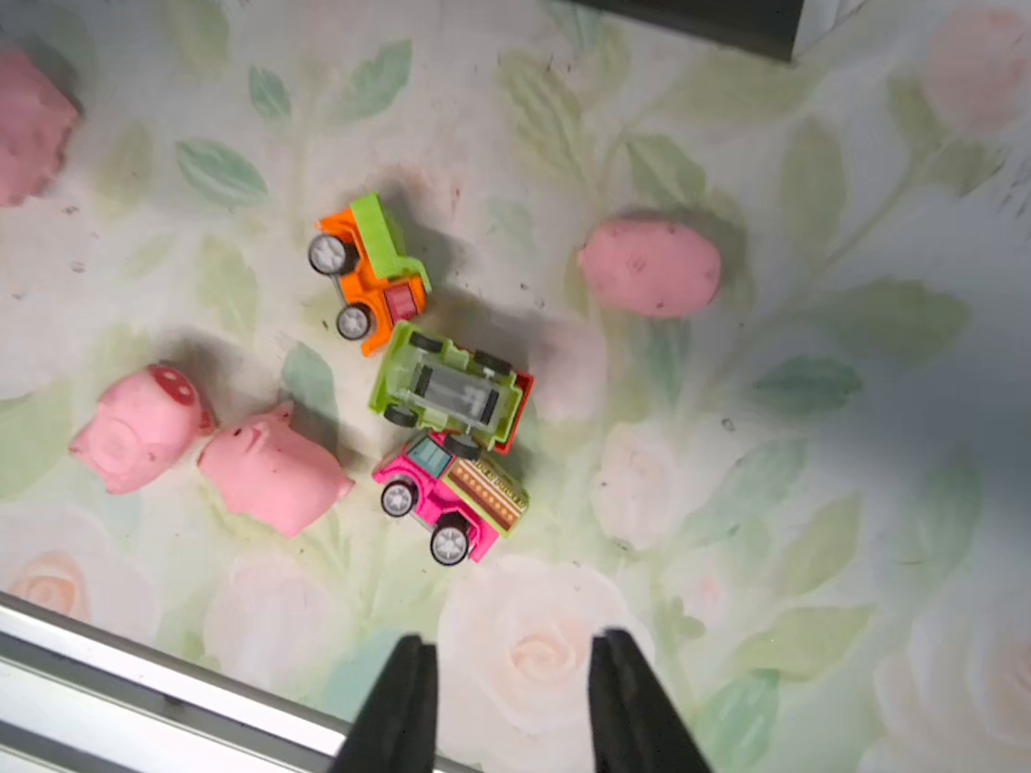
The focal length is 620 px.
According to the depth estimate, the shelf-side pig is 0.211 meters from the camera.
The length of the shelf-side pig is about 0.048 meters.
